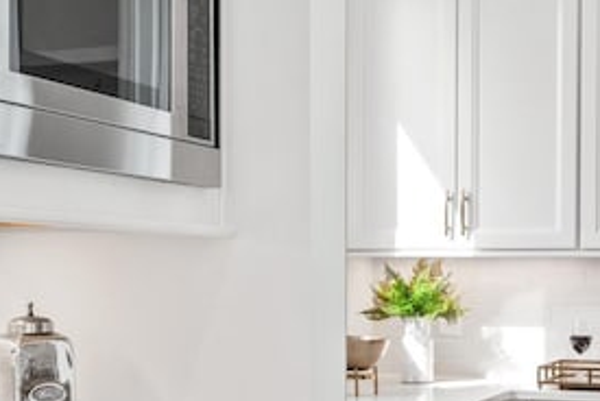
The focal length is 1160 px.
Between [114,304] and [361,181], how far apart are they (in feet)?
6.20

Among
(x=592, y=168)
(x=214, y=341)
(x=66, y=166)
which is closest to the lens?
(x=66, y=166)

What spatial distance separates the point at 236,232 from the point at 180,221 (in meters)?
0.14

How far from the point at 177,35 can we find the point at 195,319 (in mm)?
505

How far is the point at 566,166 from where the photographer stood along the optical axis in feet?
12.0

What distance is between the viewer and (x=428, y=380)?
3.92 m

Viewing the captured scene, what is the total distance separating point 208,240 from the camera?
213 cm

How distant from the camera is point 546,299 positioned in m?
4.05

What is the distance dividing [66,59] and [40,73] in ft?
0.22

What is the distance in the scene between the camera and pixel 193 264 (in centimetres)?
214

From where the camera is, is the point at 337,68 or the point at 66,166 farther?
the point at 337,68

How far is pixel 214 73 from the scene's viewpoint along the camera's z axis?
83.0 inches

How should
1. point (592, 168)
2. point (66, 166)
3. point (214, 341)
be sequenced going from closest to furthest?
1. point (66, 166)
2. point (214, 341)
3. point (592, 168)

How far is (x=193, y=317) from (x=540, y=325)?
7.21 feet

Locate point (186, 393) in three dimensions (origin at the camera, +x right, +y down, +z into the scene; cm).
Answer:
(-20, 35, 212)

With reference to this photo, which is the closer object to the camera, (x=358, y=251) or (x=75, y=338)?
(x=75, y=338)

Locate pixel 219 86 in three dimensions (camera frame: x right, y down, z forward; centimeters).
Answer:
(-14, -20, 213)

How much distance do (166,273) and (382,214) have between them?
1.84m

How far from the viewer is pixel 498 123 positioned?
3.77 m

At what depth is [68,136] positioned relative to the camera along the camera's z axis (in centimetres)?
173

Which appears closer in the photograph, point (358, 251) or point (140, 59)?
point (140, 59)

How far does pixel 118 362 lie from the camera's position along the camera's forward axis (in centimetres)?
218

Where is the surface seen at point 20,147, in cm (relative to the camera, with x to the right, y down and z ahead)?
(-38, -7, 165)
